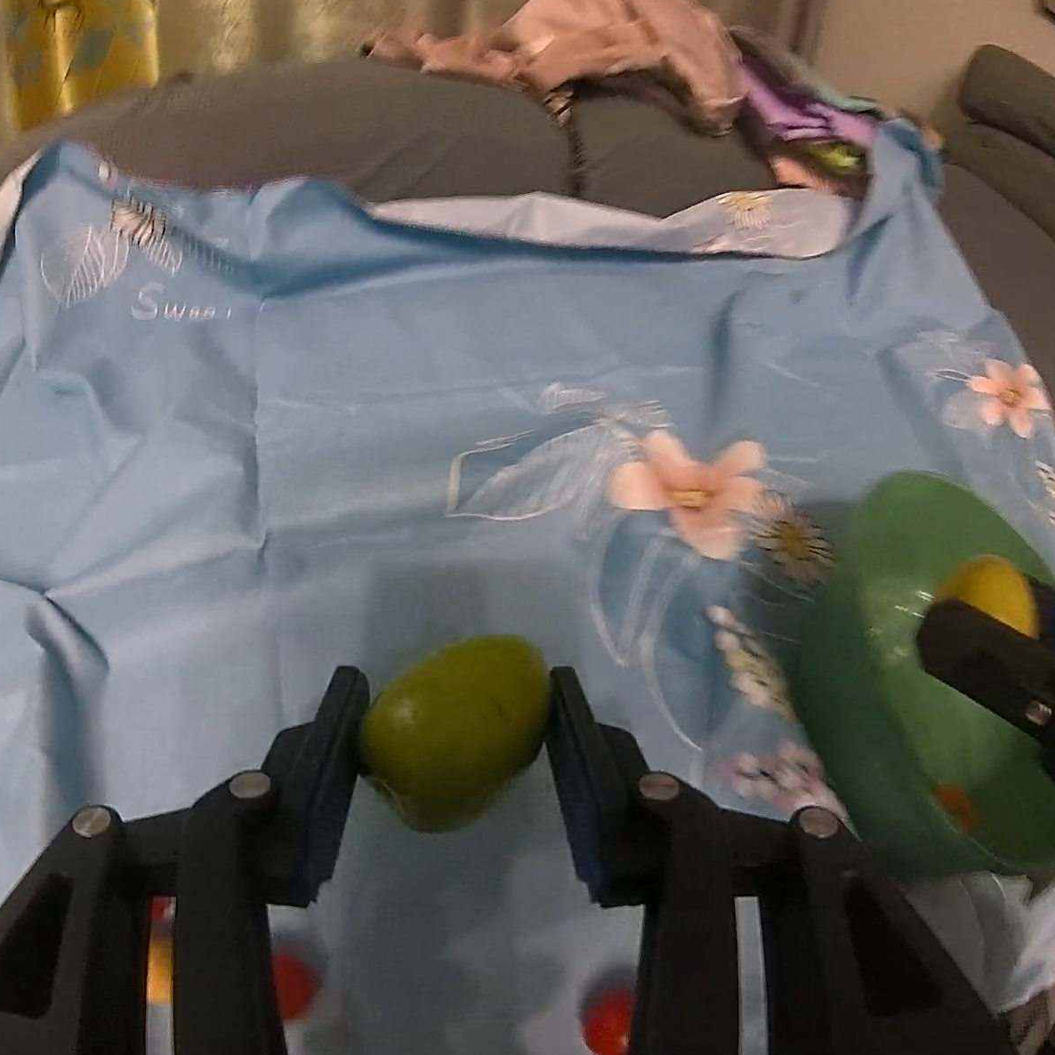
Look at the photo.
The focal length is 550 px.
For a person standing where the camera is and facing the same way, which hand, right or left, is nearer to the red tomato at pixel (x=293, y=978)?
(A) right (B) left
B
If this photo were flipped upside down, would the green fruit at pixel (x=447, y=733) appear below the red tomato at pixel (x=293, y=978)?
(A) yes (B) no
A
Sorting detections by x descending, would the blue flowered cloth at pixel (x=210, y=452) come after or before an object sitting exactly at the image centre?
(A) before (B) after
B
